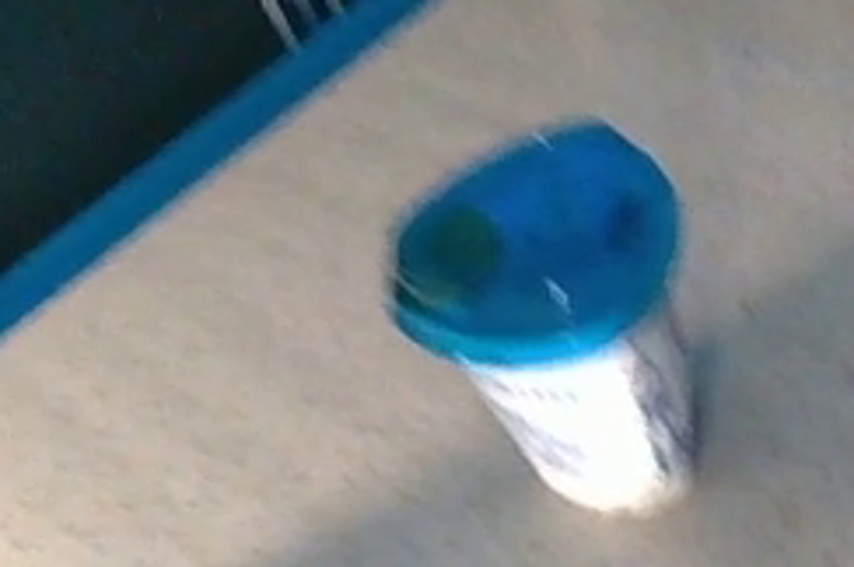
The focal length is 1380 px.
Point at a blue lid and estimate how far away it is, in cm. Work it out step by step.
Pixel: (533, 260)
Opposite edges: (401, 324), (670, 189)
Size in pixels = sqrt((670 - 401)^2 + (324 - 189)^2) = 301 px
Actual size ≈ 9.4 cm
Distance from the camera = focal length * actual size / size in pixels = 1380 * 9.4 / 301 = 43.1 cm
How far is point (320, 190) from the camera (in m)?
0.700
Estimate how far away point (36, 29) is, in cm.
73.8
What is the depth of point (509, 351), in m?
0.407
